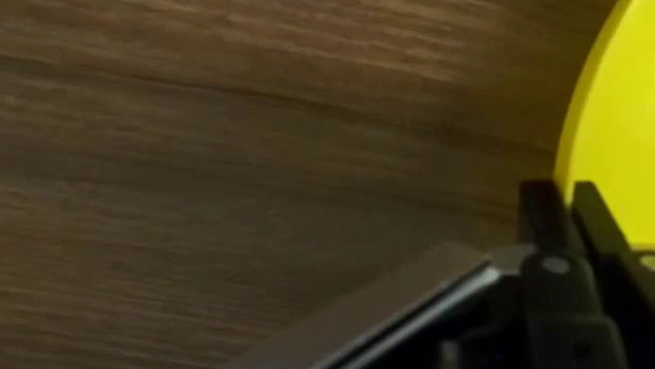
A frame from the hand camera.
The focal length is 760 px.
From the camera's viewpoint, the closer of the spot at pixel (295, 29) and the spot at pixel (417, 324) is the spot at pixel (417, 324).
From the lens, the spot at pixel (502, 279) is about 127 mm away.
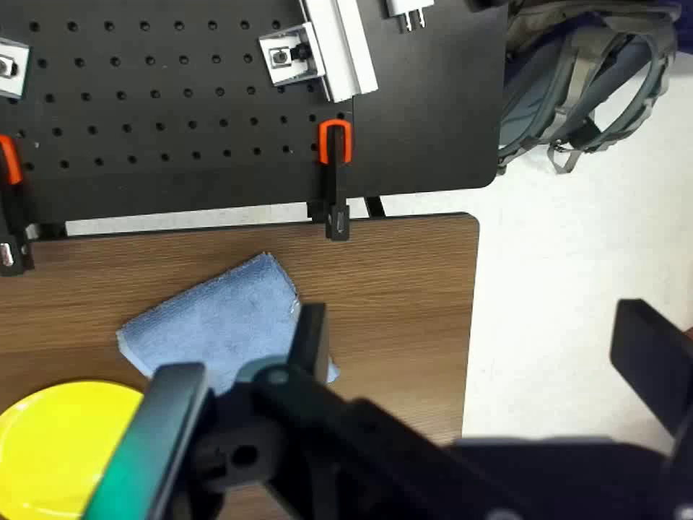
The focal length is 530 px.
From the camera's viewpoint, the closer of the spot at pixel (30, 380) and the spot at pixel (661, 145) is the spot at pixel (30, 380).
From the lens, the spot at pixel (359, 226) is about 545 mm away.
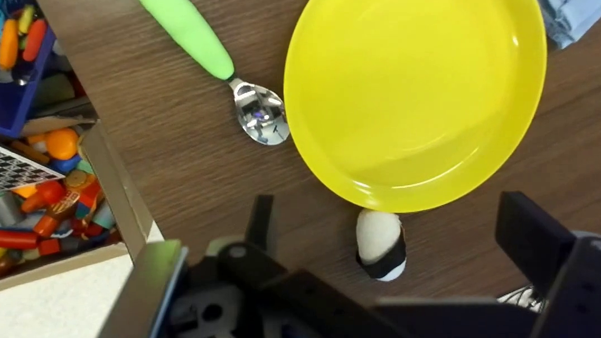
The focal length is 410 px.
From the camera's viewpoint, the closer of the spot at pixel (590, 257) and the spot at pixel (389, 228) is the spot at pixel (590, 257).
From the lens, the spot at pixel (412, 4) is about 257 mm away.
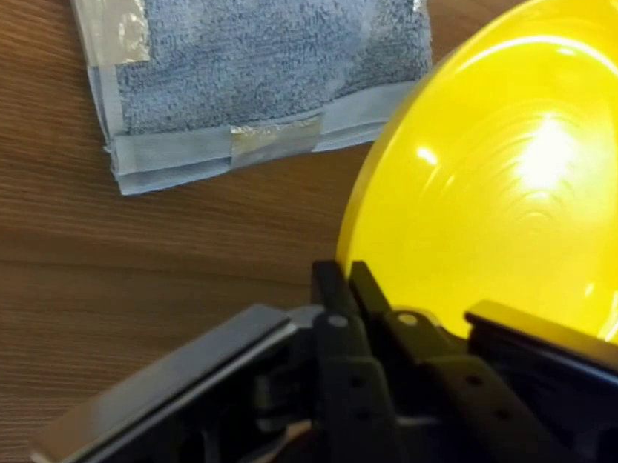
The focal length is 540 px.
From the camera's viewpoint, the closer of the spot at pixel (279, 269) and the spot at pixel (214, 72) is the spot at pixel (214, 72).
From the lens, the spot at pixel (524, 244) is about 219 mm away.
